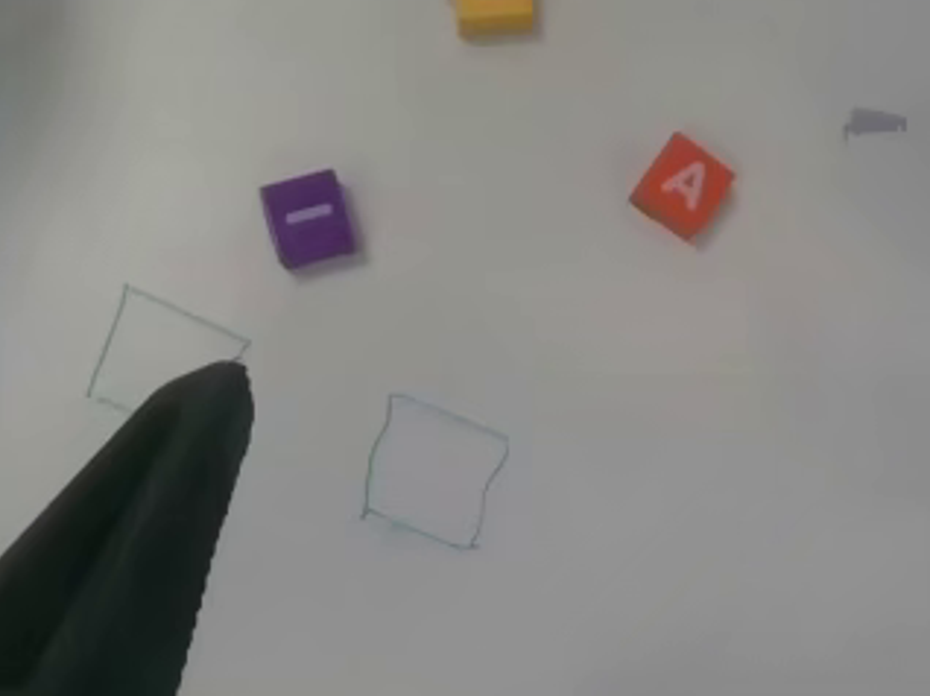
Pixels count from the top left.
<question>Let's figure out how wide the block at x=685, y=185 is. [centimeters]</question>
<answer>3.0</answer>
